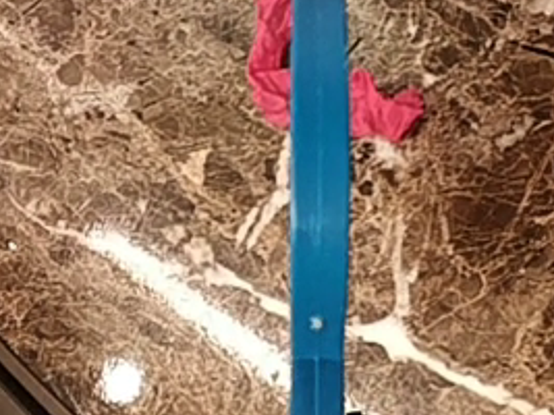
farther one between the point at <303, 61> and the point at <214, 117> - The point at <214, 117>
the point at <108, 382>–the point at <243, 3> distance - 6.8 inches
camera-to-point at <243, 3> distance - 11.3 inches
measured depth of the point at <420, 366> - 9.7 inches
distance from camera to the point at <281, 156> - 10.8 inches
the point at <108, 382> z distance from camera - 11.7 inches
the point at <297, 206>–the point at <214, 117> distance - 8.0 inches
measured depth of the point at <297, 206> - 3.5 inches
